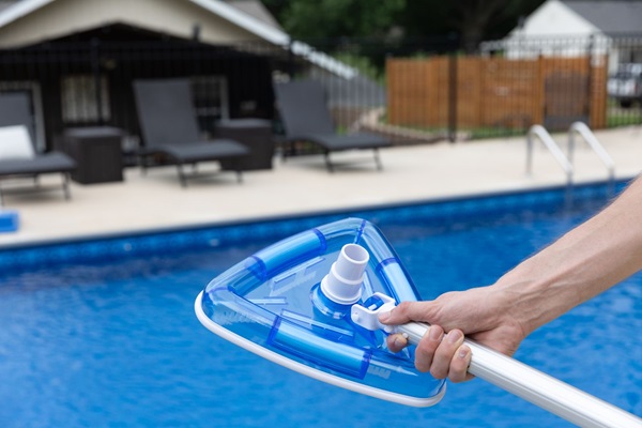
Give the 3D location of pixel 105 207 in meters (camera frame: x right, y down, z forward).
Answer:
(-2.19, -0.07, 9.02)

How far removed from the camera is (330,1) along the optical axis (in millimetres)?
35094

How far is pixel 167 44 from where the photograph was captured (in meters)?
14.1

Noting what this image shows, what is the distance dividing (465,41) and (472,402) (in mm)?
37310

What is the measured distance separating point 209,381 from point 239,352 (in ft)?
1.32

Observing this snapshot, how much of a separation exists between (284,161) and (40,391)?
7.84 metres

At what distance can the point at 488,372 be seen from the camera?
3.49 ft

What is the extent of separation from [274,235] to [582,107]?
809 cm

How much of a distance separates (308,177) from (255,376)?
6.04 meters

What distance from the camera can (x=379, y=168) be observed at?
11414 millimetres

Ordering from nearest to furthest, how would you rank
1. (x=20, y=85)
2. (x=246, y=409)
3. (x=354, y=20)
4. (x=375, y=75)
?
(x=246, y=409), (x=20, y=85), (x=375, y=75), (x=354, y=20)

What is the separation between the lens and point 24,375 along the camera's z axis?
16.7 ft

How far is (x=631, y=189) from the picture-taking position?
110 centimetres

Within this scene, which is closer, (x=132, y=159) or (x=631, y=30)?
(x=132, y=159)

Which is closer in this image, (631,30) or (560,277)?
(560,277)

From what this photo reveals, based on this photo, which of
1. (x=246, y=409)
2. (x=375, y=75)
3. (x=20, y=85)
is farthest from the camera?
(x=375, y=75)

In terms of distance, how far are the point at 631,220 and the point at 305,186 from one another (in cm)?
907

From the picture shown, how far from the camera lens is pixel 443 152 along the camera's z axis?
1345 centimetres

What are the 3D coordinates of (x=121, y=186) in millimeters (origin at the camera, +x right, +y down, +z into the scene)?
(-2346, -321, 10422)

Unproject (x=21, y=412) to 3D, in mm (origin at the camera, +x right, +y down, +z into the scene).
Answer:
(-1547, 1027, 4586)

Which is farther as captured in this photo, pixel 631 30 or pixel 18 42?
pixel 631 30

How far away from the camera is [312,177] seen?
10922 mm

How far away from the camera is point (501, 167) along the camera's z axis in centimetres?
1153
